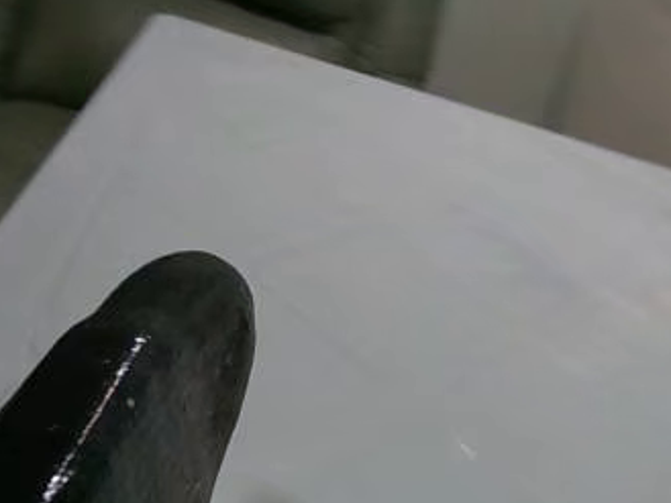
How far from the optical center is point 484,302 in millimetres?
431

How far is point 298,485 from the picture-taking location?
265 millimetres

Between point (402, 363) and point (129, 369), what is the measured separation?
0.28 m

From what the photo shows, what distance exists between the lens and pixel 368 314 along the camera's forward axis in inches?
14.95

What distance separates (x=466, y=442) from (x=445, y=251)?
0.18 m

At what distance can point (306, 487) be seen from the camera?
266 mm

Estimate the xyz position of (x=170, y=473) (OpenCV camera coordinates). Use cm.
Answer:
(-1.5, 2.0, 7.9)

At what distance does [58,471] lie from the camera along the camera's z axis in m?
0.07

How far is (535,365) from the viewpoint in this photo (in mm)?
384

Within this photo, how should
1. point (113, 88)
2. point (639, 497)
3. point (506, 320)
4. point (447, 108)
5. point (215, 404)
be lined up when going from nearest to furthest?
point (215, 404) → point (639, 497) → point (506, 320) → point (113, 88) → point (447, 108)

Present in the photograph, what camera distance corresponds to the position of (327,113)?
675 mm

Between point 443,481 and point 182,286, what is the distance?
0.22 metres

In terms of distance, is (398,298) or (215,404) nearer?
(215,404)

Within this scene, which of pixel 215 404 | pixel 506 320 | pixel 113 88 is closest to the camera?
pixel 215 404

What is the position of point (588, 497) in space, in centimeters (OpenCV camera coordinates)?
(9.5, 9.3, 30.1)

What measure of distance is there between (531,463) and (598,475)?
0.03 meters

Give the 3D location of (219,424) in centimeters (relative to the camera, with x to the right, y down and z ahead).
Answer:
(-1.2, 1.9, 9.4)

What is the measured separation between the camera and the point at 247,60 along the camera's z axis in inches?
29.42

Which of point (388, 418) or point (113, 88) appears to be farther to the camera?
point (113, 88)

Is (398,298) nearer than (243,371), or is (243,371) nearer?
(243,371)

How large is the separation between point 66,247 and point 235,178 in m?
0.14

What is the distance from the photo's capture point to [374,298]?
397 mm
